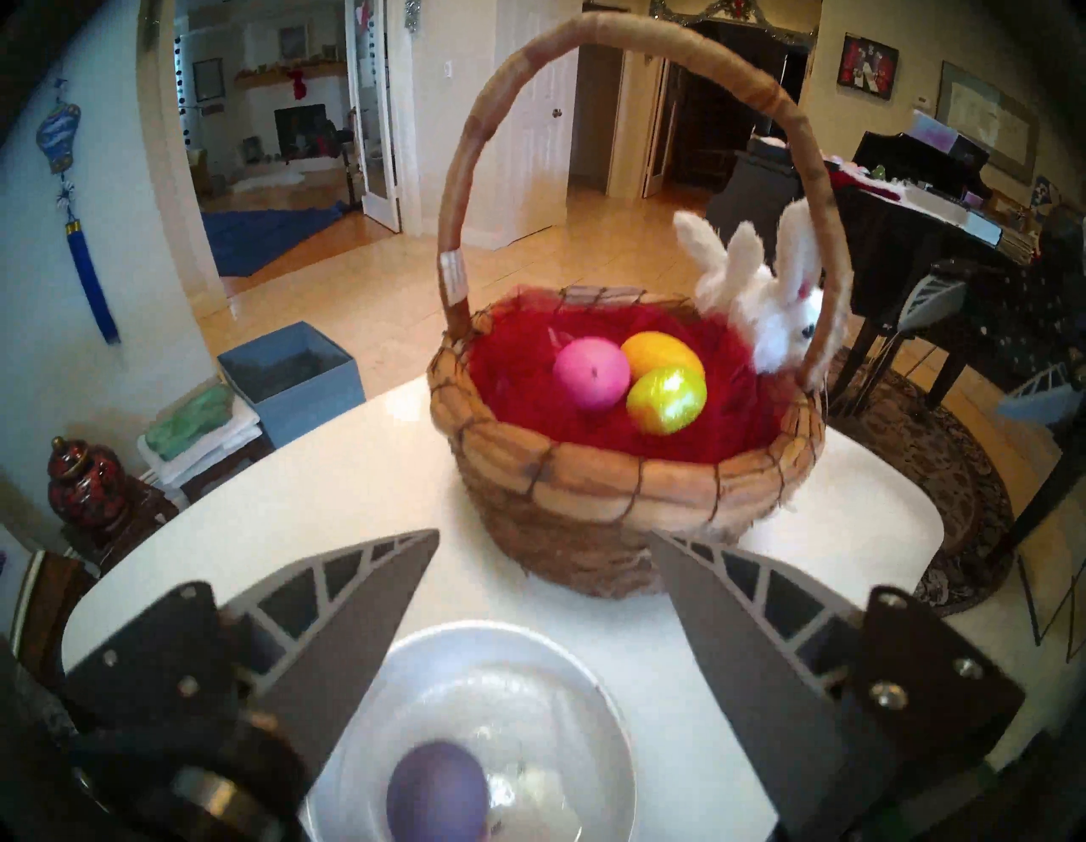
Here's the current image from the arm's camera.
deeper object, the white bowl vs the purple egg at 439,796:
The white bowl.
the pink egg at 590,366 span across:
1.4 inches.
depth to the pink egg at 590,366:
8.2 inches.
